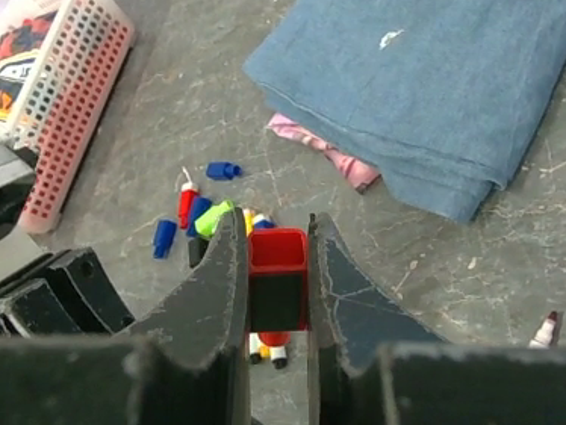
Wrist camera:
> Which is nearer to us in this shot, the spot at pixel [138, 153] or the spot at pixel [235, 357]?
spot at pixel [235, 357]
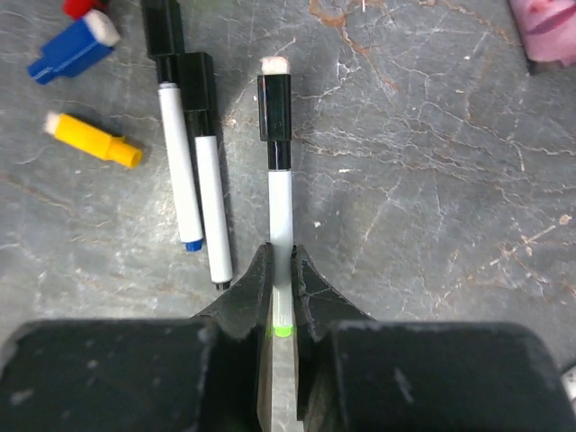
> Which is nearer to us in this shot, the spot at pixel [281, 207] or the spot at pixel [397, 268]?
spot at pixel [281, 207]
